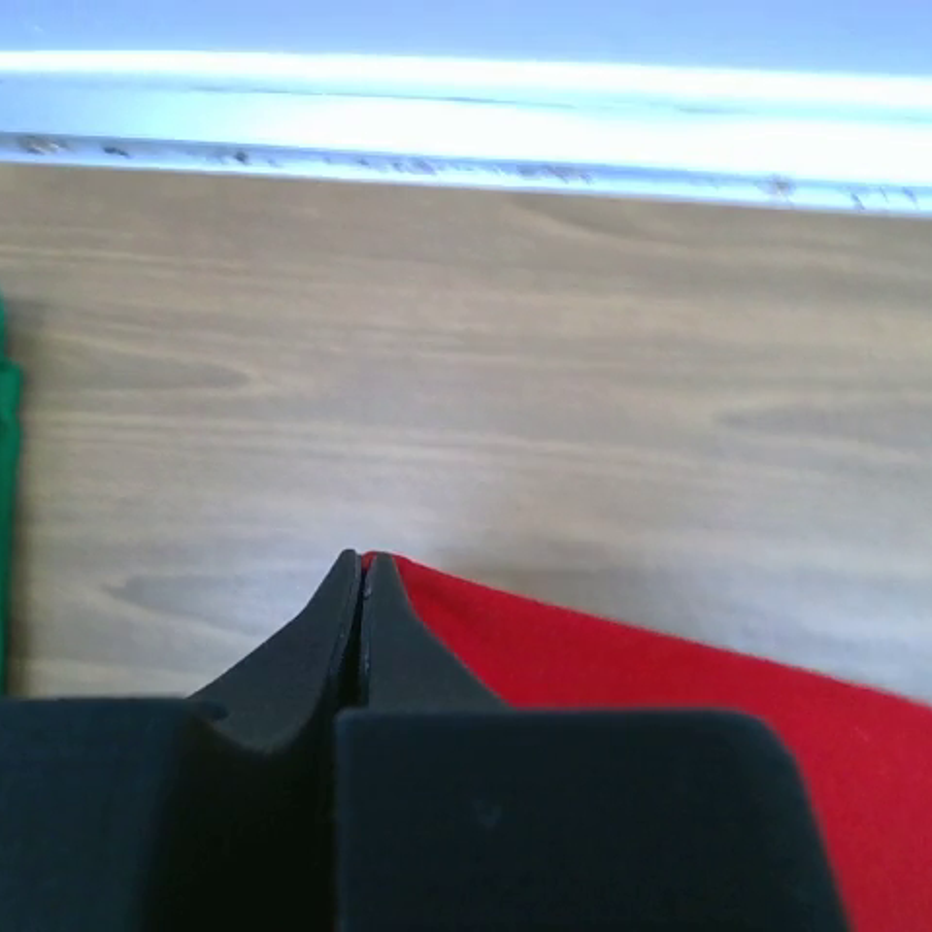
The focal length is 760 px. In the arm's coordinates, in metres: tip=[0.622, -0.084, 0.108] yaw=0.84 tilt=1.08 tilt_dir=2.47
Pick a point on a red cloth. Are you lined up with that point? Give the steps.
Red cloth: pixel (907, 781)
Going straight down, the gripper lands at: (406, 581)
Gap right in the image ≈ 0.133 m
Gap up in the image ≈ -0.054 m
Image right, in the arm's axes = (cos(yaw), sin(yaw)) = (cos(0.84), sin(0.84)) = (0.667, 0.745)
Image up, in the arm's axes = (-sin(yaw), cos(yaw)) = (-0.745, 0.667)
Move = gap right × image right + gap up × image up = 0.133 × (0.667, 0.745) + (-0.054) × (-0.745, 0.667) = (0.129, 0.063) m
New position = tip + move = (0.622, -0.084) + (0.129, 0.063) = (0.751, -0.021) m
Distance to move = √(0.129² + 0.063²) = 0.144 m
Lined up (within 0.02 m)? 0.144 ≥ 0.02, so no
